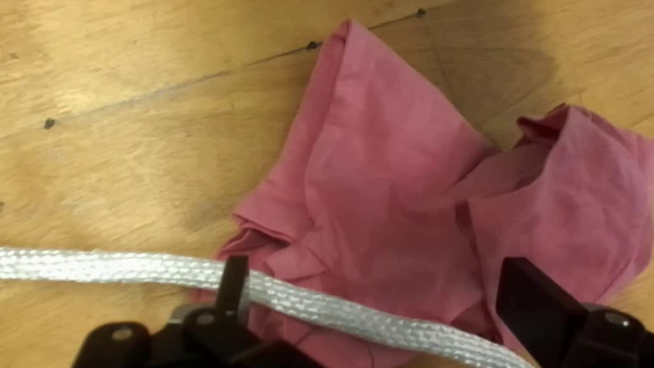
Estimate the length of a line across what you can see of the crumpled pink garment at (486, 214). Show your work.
Real size ~ 17.6 cm
Edge pixels: (287, 139), (639, 272)
Apparent size = sqrt((639 - 287)**2 + (272 - 139)**2) = 376 px
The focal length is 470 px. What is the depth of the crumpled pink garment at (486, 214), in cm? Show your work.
Depth = focal length * real size / apparent size = 470 * 17.6 / 376 = 22.0 cm
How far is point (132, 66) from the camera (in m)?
0.25
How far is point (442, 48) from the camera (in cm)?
27.1
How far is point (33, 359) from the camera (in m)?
0.23
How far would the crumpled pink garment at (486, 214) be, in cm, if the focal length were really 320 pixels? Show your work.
Depth = focal length * real size / apparent size = 320 * 17.6 / 376 = 15.0 cm
